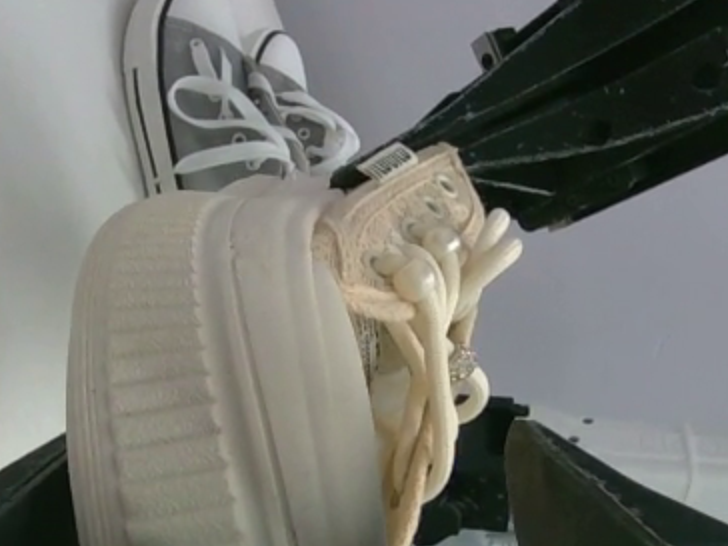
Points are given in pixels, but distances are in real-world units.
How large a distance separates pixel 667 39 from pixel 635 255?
538mm

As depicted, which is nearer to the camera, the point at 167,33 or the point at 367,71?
the point at 167,33

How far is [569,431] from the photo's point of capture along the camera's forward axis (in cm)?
49.8

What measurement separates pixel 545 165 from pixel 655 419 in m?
0.605

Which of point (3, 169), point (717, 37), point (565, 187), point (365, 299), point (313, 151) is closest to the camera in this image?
point (365, 299)

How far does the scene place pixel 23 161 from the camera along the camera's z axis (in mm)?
383

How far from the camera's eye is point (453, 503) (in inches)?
19.38

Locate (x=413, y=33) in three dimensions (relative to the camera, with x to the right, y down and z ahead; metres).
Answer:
(0.043, -0.218, 0.741)

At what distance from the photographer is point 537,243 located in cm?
77.6

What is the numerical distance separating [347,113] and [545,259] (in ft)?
0.785

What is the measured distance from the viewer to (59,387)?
36.8cm

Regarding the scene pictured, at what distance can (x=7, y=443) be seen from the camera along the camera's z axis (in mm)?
330

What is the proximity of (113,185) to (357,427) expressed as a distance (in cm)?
36.6

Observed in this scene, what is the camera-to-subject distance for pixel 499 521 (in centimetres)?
50.6

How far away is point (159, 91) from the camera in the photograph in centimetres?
46.6

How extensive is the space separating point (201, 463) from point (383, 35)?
0.692 meters

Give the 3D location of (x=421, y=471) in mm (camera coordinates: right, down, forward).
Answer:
(11, 40, 156)

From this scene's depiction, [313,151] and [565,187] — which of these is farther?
[313,151]

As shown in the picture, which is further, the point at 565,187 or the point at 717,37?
the point at 565,187

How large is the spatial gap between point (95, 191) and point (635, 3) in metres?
0.296

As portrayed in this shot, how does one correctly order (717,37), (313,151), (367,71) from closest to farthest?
(717,37) < (313,151) < (367,71)

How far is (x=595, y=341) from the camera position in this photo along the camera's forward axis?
794 millimetres

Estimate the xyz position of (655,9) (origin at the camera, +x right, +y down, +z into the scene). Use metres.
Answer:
(0.084, -0.076, 0.240)
